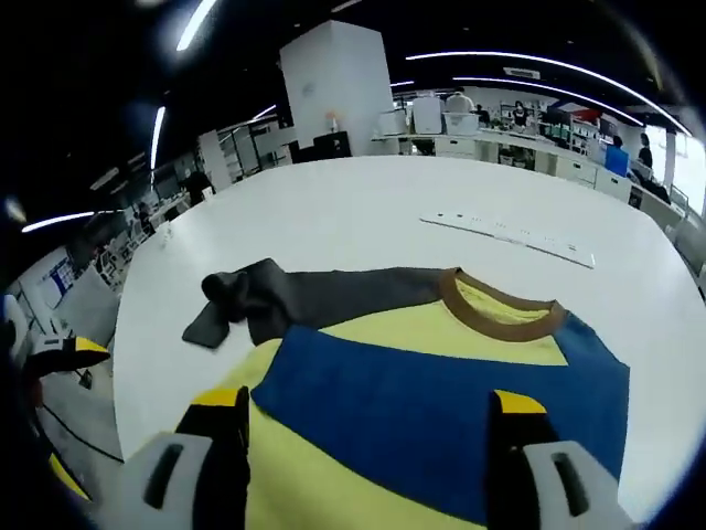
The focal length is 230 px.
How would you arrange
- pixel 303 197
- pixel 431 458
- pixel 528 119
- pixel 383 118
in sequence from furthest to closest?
pixel 528 119
pixel 383 118
pixel 303 197
pixel 431 458

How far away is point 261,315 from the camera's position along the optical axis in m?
0.245

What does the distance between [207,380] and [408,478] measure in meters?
0.207

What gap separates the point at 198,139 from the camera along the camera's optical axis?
3794mm

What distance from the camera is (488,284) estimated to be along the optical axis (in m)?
0.232

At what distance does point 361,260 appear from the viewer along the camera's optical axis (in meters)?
0.307

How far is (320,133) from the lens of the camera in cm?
230.6

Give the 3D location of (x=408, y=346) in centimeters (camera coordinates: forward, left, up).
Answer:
(18.8, -3.7, -5.2)

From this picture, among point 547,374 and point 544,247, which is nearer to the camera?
point 547,374

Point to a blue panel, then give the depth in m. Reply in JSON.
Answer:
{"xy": [440, 414], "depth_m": 0.135}

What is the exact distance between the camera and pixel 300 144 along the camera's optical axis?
2509mm

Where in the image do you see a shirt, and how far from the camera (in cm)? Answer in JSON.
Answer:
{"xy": [440, 331], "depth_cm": 19.3}

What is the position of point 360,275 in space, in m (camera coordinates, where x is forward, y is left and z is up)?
(0.277, 0.004, 0.009)

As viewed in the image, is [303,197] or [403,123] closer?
[303,197]

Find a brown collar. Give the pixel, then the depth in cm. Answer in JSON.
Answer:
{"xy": [503, 316], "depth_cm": 18.9}

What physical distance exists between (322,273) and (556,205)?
20.43 inches

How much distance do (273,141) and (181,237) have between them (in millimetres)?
5549

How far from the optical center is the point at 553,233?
0.290 m

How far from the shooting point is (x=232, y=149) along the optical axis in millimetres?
4475

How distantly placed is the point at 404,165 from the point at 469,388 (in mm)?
782
